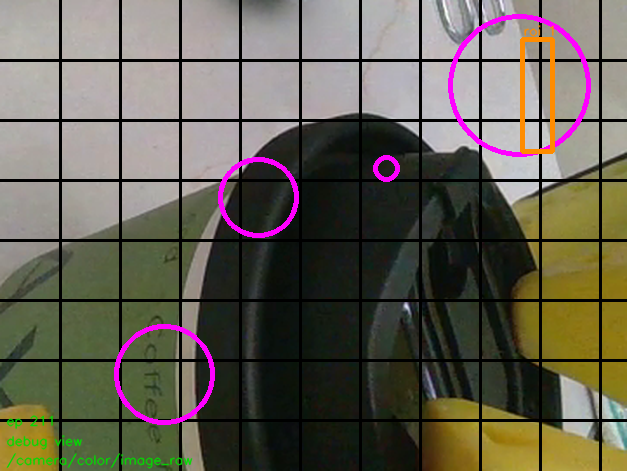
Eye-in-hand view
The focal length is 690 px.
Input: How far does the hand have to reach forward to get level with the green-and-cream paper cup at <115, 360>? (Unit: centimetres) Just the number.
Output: 1.9
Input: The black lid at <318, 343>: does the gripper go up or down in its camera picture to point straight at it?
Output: up
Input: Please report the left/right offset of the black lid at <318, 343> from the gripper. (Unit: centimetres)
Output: right: 1.1
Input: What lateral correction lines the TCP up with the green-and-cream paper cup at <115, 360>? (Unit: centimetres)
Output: left: 1.9
